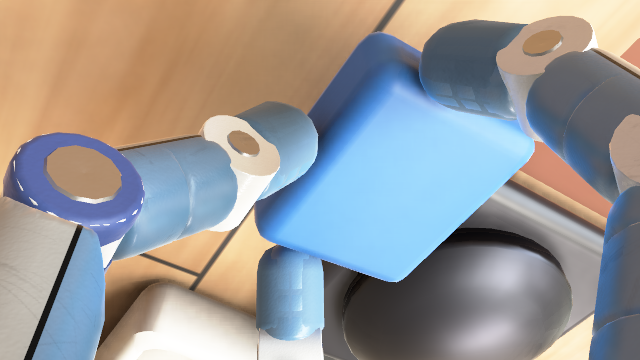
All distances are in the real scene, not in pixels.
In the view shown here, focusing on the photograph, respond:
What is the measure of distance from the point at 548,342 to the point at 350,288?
0.268 feet

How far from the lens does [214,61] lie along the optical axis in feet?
0.591

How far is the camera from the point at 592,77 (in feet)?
0.284

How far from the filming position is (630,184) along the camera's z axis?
0.072 m

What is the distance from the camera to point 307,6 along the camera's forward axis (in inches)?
6.68

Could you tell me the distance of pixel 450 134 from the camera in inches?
5.15

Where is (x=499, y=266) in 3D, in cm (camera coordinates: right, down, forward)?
(6.3, 3.0, 20.2)

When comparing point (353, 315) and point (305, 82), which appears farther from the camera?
point (353, 315)

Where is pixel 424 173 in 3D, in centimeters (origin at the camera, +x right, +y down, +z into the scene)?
(2.5, -0.2, 13.8)

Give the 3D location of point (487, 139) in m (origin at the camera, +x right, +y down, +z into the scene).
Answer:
(0.038, -0.009, 0.133)

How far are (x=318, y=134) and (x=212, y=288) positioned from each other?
134mm

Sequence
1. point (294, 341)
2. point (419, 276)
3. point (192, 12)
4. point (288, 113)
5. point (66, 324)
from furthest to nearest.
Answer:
point (419, 276)
point (192, 12)
point (294, 341)
point (288, 113)
point (66, 324)

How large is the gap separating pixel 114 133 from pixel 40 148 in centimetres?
12.2

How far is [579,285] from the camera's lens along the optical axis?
0.747 ft

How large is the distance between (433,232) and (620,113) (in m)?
0.077

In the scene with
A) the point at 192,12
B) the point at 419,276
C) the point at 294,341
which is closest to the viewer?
the point at 294,341

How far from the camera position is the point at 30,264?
6.6 centimetres

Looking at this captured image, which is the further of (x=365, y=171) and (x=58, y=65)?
(x=58, y=65)

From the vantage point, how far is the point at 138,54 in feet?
0.584

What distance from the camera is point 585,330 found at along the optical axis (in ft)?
0.888

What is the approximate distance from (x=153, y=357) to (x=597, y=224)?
20.0 centimetres

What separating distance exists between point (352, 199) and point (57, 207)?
3.10 inches

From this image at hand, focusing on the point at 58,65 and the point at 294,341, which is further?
the point at 58,65
